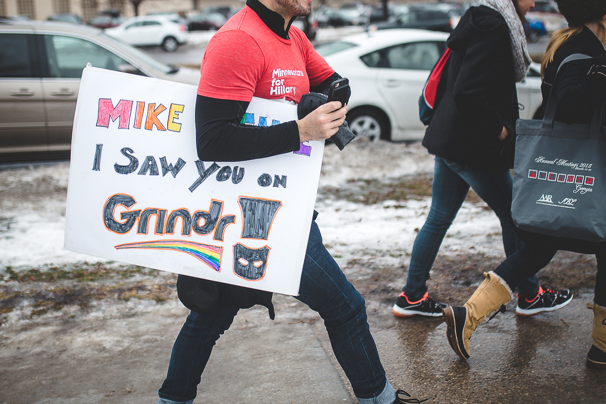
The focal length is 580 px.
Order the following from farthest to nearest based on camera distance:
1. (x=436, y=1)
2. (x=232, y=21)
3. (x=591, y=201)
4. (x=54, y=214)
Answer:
1. (x=436, y=1)
2. (x=54, y=214)
3. (x=591, y=201)
4. (x=232, y=21)

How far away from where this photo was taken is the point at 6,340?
311cm

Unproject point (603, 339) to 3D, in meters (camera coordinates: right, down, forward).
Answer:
(1.39, 0.63, 2.70)

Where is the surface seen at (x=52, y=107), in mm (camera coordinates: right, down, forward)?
(-2861, -1086, 6604)

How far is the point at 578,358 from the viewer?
2.86m

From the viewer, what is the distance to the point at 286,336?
3.13 metres

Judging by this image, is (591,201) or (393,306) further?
(393,306)

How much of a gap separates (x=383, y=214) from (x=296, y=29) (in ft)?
9.79

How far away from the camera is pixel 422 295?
329 cm

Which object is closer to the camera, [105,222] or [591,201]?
[105,222]

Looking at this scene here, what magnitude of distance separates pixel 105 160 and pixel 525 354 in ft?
7.24

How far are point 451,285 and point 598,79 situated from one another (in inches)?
68.0

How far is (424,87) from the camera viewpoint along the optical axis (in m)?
3.03

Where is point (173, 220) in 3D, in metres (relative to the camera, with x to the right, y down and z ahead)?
(-0.44, 0.06, 1.98)

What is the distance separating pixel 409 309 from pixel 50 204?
3.59 metres

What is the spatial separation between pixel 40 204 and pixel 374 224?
305cm

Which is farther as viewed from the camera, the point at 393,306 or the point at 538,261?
the point at 393,306

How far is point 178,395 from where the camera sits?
214 cm

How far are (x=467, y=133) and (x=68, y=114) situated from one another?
526 centimetres

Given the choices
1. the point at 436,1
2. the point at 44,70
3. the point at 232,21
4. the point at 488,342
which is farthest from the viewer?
the point at 436,1

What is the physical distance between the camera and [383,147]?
281 inches

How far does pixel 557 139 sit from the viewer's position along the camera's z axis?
8.06ft

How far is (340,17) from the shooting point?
134ft
